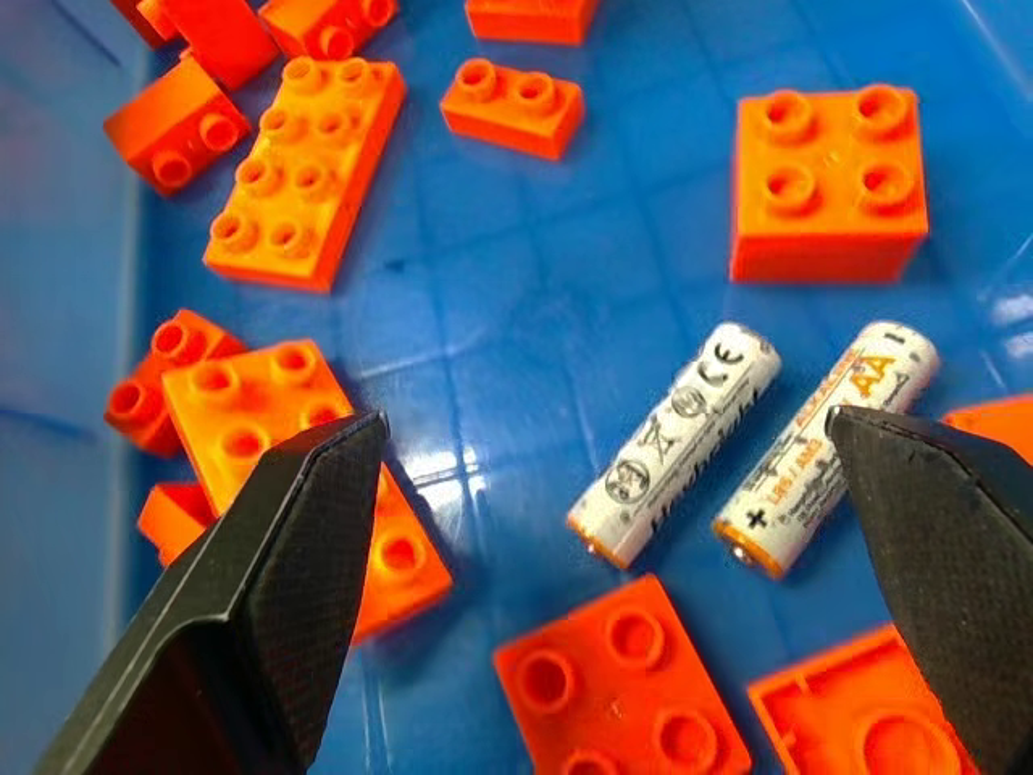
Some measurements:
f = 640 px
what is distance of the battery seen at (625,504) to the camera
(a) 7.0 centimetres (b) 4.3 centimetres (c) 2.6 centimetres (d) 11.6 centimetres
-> d
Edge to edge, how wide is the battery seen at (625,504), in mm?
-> 14 millimetres
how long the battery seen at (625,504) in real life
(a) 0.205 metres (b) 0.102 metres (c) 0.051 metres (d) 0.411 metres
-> c
